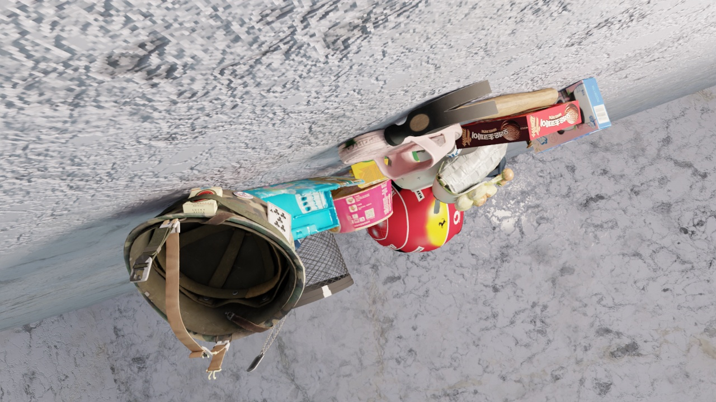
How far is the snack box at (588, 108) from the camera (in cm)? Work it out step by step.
Edge pixels: (531, 145), (608, 116)
Physical span ≈ 14.5 cm
Span in the image = √((608 - 531)² + (145 - 116)²) = 82 px
Focal length ≈ 510 px
Distance = focal length × physical span / span in the image = 510 × 14.5 / 82 = 90.2 cm
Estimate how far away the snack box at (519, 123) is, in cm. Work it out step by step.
Edge pixels: (457, 141), (581, 114)
Physical span ≈ 20.3 cm
Span in the image = √((581 - 457)² + (141 - 114)²) = 127 px
Distance = focal length × physical span / span in the image = 510 × 20.3 / 127 = 81.5 cm
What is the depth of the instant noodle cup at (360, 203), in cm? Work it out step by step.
Edge pixels: (329, 230), (391, 181)
Physical span ≈ 15.9 cm
Span in the image = √((391 - 329)² + (230 - 181)²) = 79 px
Distance = focal length × physical span / span in the image = 510 × 15.9 / 79 = 102.6 cm
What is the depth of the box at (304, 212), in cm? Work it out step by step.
Edge pixels: (261, 199), (362, 180)
Physical span ≈ 16.5 cm
Span in the image = √((362 - 261)² + (199 - 180)²) = 103 px
Distance = focal length × physical span / span in the image = 510 × 16.5 / 103 = 81.7 cm
